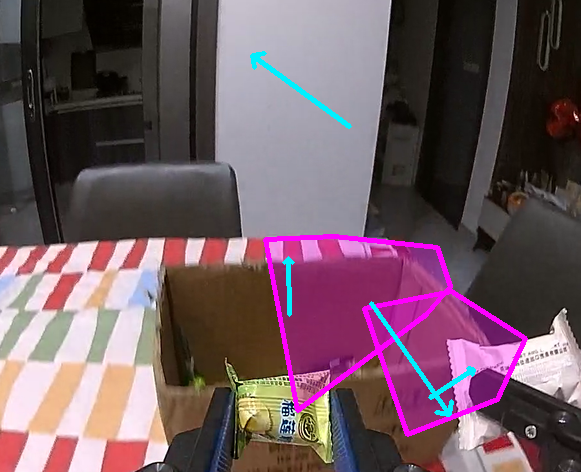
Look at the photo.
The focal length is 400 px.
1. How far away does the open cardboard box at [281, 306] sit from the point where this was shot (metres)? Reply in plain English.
The estimated depth of the open cardboard box at [281, 306] from the camera is 0.36 meters.
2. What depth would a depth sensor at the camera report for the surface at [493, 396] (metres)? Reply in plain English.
The camera is separated from the surface at [493, 396] by 0.13 meters.
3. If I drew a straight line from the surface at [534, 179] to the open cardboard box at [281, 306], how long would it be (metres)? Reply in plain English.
The real-world distance between the surface at [534, 179] and the open cardboard box at [281, 306] is approximately 2.58 meters.
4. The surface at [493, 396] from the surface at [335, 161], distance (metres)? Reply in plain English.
The 3D distance between the surface at [493, 396] and the surface at [335, 161] comes to 1.40 meters.
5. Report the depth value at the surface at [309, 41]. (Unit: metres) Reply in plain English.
The surface at [309, 41] sits 1.28 meters from the camera.
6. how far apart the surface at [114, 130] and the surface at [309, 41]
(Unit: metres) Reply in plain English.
Measured in 3D, the distance from the surface at [114, 130] to the surface at [309, 41] is 2.47 meters.
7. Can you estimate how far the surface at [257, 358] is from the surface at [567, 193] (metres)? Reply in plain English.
The Euclidean distance from the surface at [567, 193] to the surface at [257, 358] measures 2.70 meters.
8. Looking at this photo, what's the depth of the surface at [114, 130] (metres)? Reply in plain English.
The surface at [114, 130] has a depth from the camera of 3.15 meters.
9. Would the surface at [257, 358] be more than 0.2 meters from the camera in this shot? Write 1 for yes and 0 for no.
1
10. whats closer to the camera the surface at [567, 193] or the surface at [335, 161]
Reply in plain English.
Between the surface at [335, 161] and the surface at [567, 193], the nearer to the camera turns out to be the surface at [335, 161].
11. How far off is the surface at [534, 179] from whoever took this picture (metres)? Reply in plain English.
The distance from the camera to the surface at [534, 179] is 2.30 meters.
